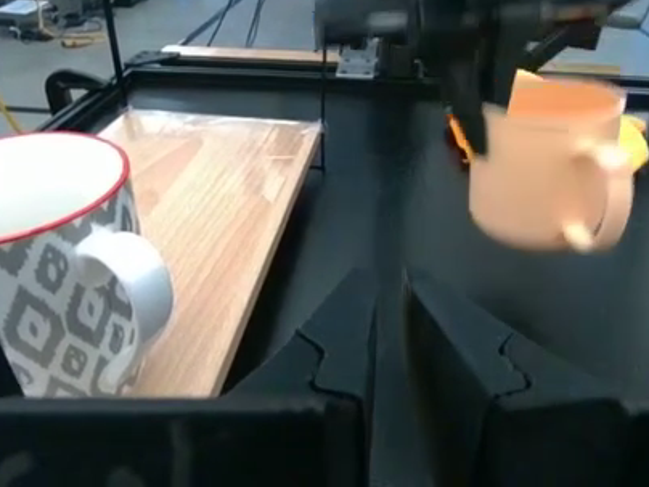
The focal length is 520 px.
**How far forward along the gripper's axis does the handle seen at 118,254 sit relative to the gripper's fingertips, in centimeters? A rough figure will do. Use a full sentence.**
The forward offset of the handle seen at 118,254 from the gripper's fingertips along the gripper's pointing direction is 6 centimeters.

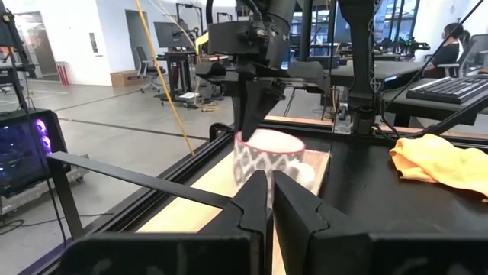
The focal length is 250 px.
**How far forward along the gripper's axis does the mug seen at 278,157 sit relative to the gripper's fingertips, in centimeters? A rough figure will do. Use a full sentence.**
The forward offset of the mug seen at 278,157 from the gripper's fingertips along the gripper's pointing direction is 14 centimeters.

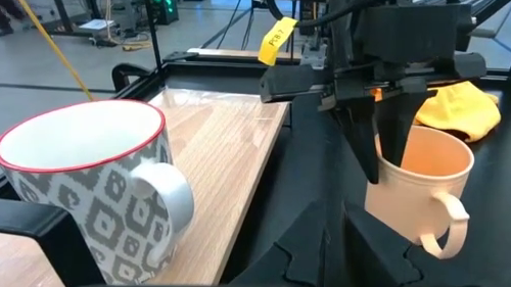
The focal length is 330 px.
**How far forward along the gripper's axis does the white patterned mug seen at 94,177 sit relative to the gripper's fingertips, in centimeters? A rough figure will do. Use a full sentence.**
The forward offset of the white patterned mug seen at 94,177 from the gripper's fingertips along the gripper's pointing direction is 5 centimeters.

